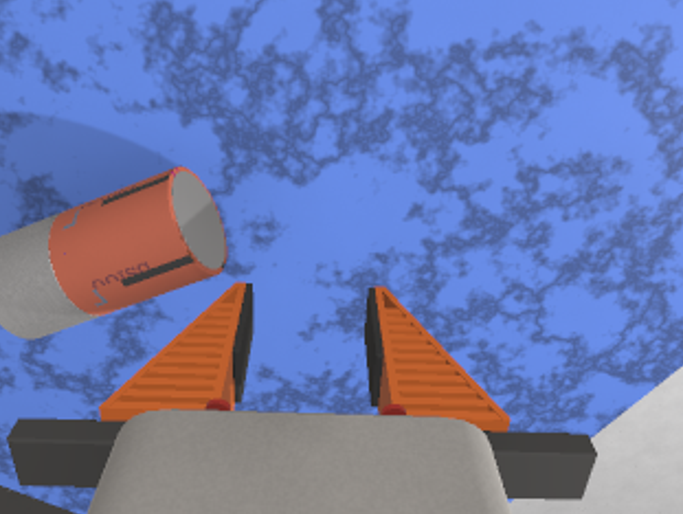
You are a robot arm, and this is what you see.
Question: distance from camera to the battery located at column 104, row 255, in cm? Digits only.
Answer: 15

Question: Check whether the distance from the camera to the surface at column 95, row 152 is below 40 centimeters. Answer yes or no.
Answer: yes

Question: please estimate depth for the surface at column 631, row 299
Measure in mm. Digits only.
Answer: 207

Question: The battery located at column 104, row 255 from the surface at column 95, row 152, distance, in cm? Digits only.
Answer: 4

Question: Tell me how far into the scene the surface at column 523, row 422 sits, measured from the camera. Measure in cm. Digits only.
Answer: 24

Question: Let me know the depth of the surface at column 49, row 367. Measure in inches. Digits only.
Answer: 9

